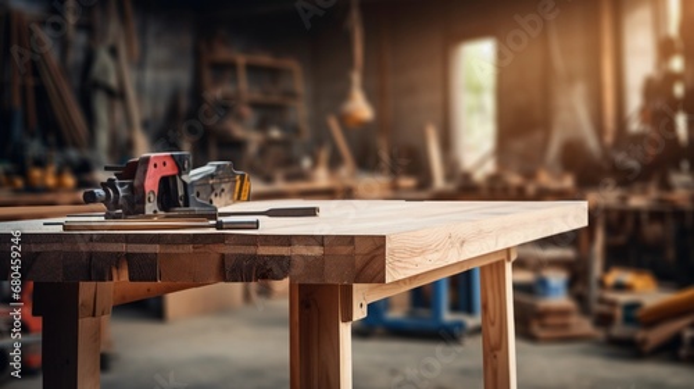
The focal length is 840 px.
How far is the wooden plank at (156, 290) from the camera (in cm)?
224.4
